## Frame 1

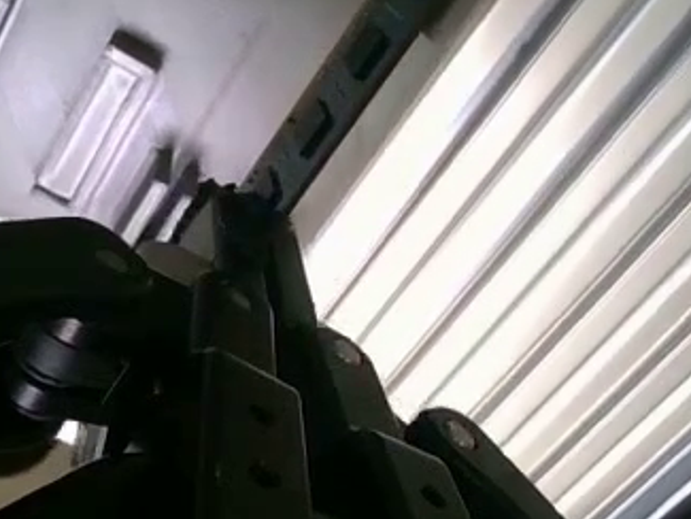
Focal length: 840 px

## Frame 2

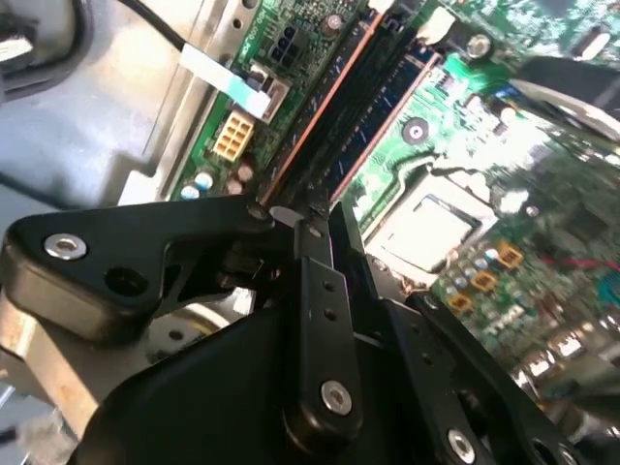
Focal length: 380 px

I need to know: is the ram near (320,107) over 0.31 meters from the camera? no
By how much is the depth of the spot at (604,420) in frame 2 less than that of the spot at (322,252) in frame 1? 0.128 meters
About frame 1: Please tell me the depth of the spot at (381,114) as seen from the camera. around 0.273 meters
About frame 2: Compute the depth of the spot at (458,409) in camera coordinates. around 0.072 meters
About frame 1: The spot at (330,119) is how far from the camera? around 0.151 meters
